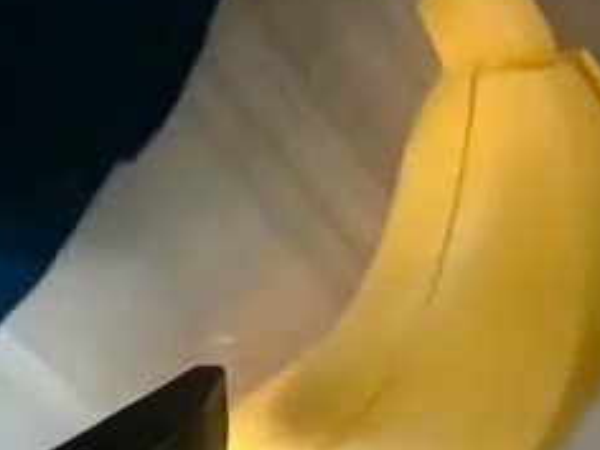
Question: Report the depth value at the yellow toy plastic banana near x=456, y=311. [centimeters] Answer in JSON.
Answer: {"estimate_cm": 9.1}

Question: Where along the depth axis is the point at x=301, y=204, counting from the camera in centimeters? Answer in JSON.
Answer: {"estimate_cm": 12.2}

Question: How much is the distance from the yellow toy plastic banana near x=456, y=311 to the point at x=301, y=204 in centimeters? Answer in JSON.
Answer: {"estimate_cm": 3.8}

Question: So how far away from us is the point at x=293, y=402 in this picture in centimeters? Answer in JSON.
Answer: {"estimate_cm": 10.8}

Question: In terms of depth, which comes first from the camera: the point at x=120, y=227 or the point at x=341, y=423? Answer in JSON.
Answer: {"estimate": "point at x=341, y=423"}

